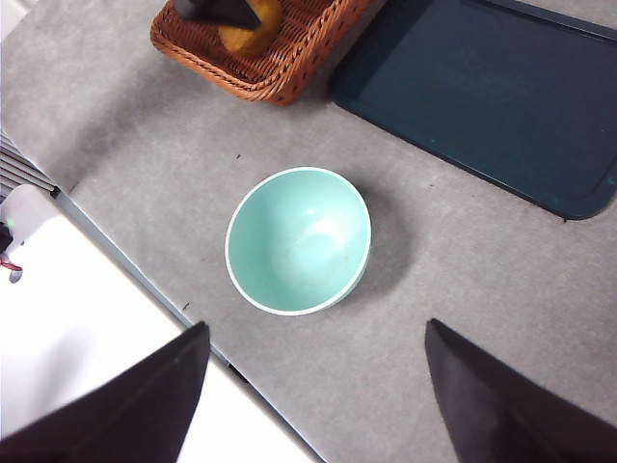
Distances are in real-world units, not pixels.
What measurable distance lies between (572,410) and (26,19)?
0.828 meters

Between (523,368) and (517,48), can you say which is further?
(517,48)

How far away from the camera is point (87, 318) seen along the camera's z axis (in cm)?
43.5

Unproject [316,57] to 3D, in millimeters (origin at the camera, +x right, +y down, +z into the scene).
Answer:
(0, -168, 424)

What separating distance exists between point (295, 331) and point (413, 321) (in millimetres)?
98

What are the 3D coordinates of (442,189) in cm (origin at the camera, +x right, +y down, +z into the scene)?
(10.6, -3.4, 36.7)

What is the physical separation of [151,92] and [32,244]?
0.220 m

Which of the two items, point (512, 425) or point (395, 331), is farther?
point (395, 331)

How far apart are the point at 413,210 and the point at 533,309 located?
0.386 ft

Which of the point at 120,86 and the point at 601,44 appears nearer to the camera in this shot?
the point at 601,44

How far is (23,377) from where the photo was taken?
435 millimetres

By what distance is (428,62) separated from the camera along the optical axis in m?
0.407

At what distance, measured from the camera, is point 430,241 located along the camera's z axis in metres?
0.356

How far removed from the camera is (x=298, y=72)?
0.405 m

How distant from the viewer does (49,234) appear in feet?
1.603

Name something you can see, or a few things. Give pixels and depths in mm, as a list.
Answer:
- dark tray [482, 93]: 380 mm

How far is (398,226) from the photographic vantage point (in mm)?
369

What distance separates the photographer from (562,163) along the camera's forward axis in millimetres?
340
